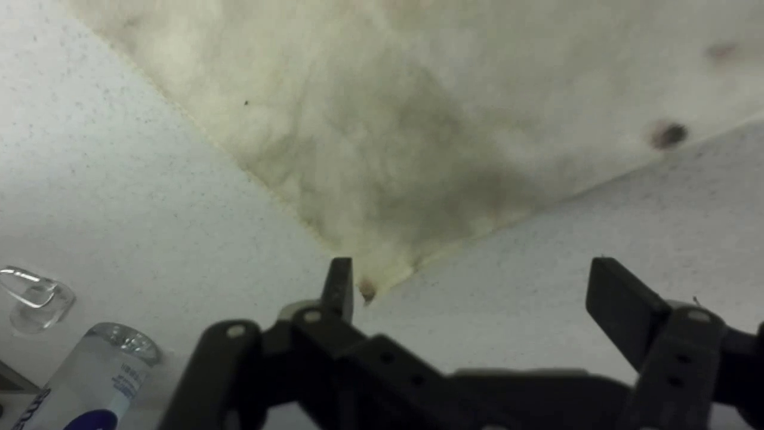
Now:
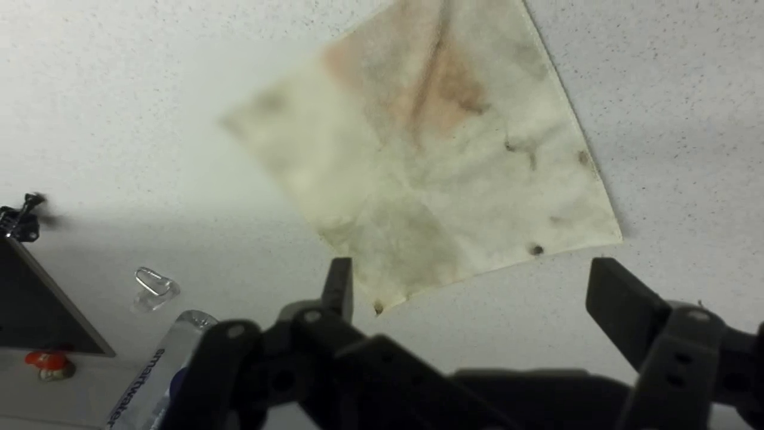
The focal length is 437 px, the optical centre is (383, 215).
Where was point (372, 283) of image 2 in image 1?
[352, 250]
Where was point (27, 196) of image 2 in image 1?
out of view
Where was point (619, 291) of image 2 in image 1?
on the gripper
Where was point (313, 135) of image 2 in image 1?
out of view
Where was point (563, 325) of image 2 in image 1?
[705, 286]
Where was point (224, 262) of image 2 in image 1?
[114, 243]
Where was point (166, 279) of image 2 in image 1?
[47, 282]
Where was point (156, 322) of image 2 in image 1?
[68, 343]
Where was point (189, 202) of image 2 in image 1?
[14, 142]
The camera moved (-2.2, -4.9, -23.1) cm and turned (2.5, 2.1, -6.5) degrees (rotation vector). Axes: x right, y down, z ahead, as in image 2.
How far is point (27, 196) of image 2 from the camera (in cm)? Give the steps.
Same point in image 1: out of view, so can't triangulate
Depth: about 56.0 cm
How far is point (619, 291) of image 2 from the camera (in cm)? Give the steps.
Same point in image 1: it moves with the camera, so can't triangulate
Depth: about 13.7 cm
